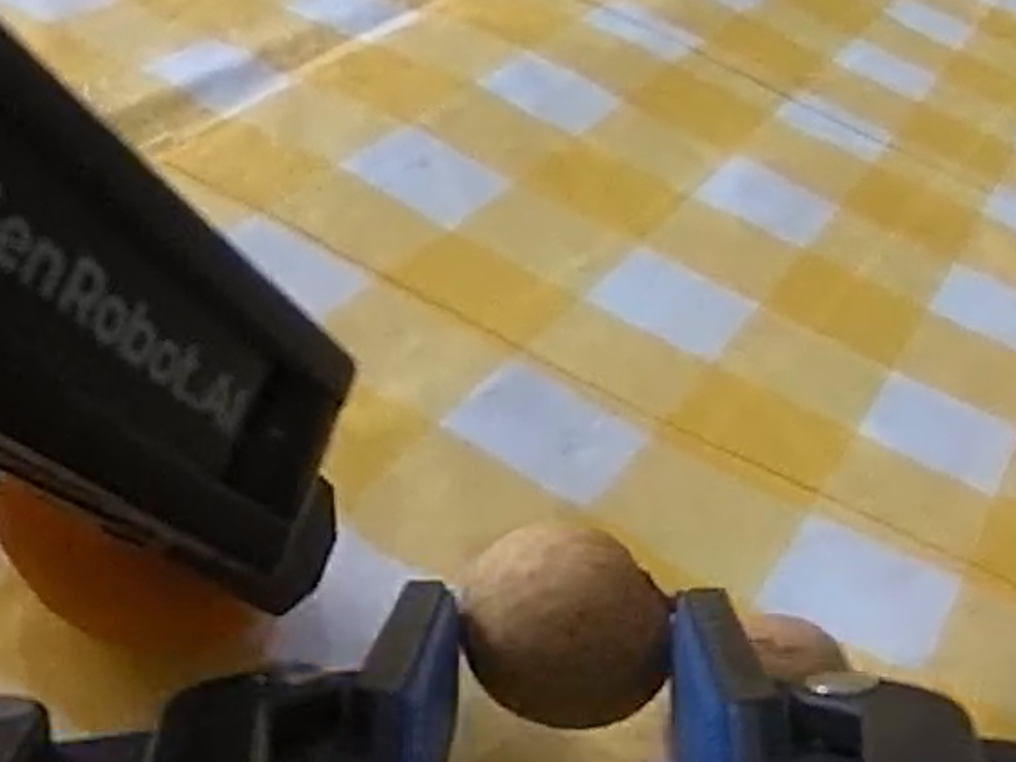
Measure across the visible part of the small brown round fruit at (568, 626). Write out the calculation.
Real span ≈ 2.3 cm
Opposite edges: (549, 521), (588, 730)
Apparent span = √((588 − 549)² + (730 − 521)²) = 213 px
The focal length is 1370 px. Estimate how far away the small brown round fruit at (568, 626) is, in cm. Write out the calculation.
Depth = focal length × real span / apparent span = 1370 × 2.3 / 213 = 14.8 cm
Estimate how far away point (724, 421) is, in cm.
25.6
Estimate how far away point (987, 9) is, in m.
0.49
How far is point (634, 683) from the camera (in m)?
0.14
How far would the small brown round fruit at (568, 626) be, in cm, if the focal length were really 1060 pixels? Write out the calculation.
Depth = focal length × real span / apparent span = 1060 × 2.3 / 213 = 11.4 cm
